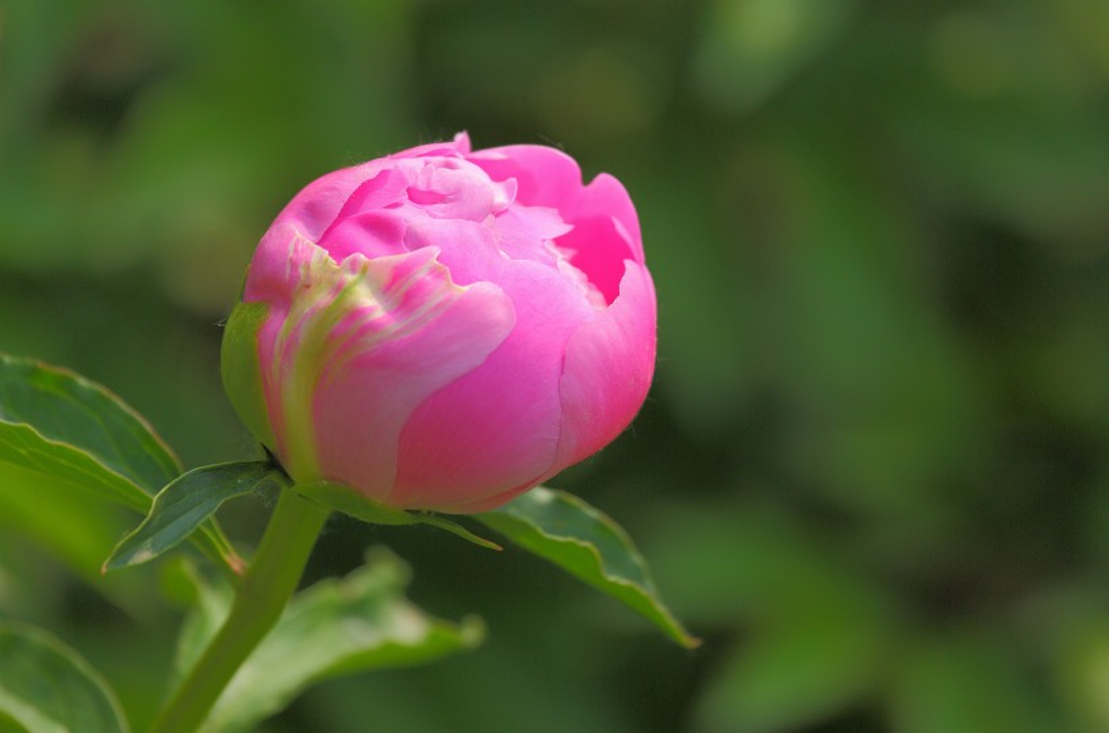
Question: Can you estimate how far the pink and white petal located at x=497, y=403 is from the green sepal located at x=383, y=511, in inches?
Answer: 0.8 in

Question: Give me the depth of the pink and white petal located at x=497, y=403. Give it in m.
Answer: 0.283 m

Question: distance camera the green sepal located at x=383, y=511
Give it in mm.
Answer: 290 mm

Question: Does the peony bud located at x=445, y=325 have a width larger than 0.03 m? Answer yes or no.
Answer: yes

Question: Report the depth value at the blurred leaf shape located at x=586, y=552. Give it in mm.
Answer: 317 mm

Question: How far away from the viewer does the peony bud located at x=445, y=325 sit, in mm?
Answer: 278 mm

